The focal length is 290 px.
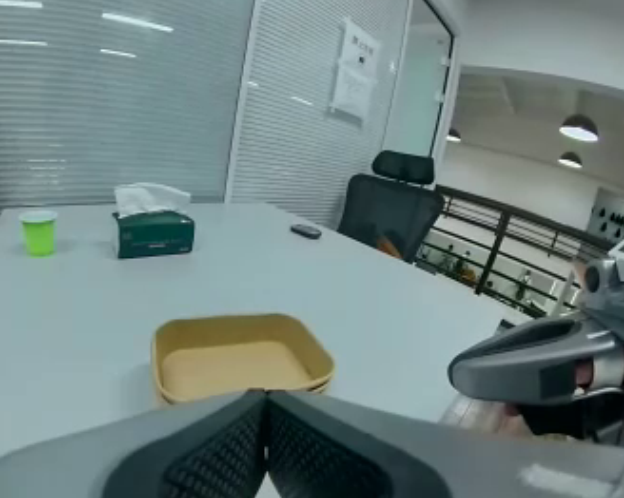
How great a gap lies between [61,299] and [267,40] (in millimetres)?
1167

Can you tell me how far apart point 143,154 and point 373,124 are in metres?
1.35

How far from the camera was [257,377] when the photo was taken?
0.28 metres

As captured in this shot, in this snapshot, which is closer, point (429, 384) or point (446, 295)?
point (429, 384)

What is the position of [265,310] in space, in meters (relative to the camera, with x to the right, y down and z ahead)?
(-0.073, 0.099, 0.446)

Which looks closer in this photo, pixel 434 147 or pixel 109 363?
pixel 109 363

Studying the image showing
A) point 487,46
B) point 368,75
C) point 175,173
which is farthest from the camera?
point 487,46

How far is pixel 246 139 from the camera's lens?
3.640ft

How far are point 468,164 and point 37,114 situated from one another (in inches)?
157.69

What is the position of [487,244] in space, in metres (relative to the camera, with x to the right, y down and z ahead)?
(1.777, -0.052, 2.762)

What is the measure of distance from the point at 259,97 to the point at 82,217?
2.687ft

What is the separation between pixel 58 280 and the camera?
35.3cm

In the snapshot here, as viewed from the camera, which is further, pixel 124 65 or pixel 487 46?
pixel 487 46

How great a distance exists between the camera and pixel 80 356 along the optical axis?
0.802ft

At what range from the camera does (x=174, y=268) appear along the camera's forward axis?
496mm

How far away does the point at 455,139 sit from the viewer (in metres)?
3.28

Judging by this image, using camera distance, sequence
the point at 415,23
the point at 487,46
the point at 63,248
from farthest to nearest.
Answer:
the point at 487,46
the point at 415,23
the point at 63,248

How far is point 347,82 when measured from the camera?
140.4 cm

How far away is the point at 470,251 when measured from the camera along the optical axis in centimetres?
288.2

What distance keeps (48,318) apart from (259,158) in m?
1.04

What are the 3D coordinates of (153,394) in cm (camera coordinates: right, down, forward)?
(-15.4, 14.7, 23.8)

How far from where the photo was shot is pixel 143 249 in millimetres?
500

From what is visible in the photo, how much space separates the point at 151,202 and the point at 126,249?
4.34 inches
